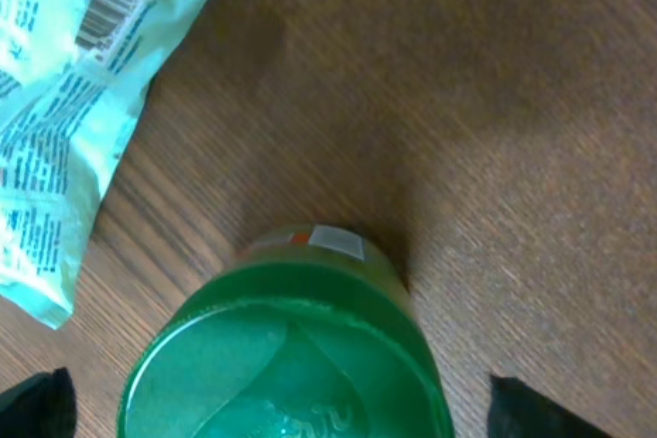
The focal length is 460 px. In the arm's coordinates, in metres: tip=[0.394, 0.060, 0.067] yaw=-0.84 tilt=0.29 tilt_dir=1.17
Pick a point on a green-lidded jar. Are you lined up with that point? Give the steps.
Green-lidded jar: pixel (284, 393)
Going straight down, the gripper lands at: (269, 402)
Error right in the image ~ 0.004 m
Error up in the image ~ 0.006 m
Image right, in the arm's axes = (cos(yaw), sin(yaw)) = (cos(-0.84), sin(-0.84)) = (0.667, -0.745)
Image up, in the arm's axes = (-sin(yaw), cos(yaw)) = (0.745, 0.667)
Move = error right * image right + error up * image up = 0.004 * (0.667, -0.745) + 0.006 * (0.745, 0.667) = (0.007, 0.001) m
New position = tip + move = (0.394, 0.060) + (0.007, 0.001) = (0.401, 0.061) m
Distance to move = sqrt(0.007**2 + 0.001**2) = 0.007 m
Lined up (within 0.02 m)? 0.007 < 0.02, so yes
